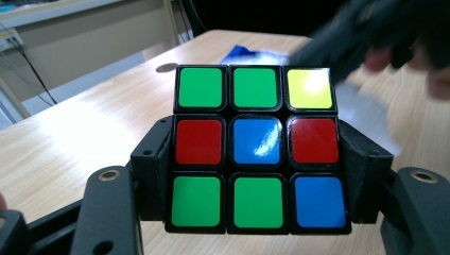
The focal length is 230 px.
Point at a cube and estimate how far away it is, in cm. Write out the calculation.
Pixel: (257, 148)
Edge pixels: (232, 140), (280, 140)
Apparent size = 280 - 232 = 48 px
Real size ~ 1.7 cm
Distance = focal length * real size / apparent size = 230 * 1.7 / 48 = 8.1 cm
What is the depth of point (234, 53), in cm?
40.0
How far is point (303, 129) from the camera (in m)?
0.086
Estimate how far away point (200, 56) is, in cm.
51.5
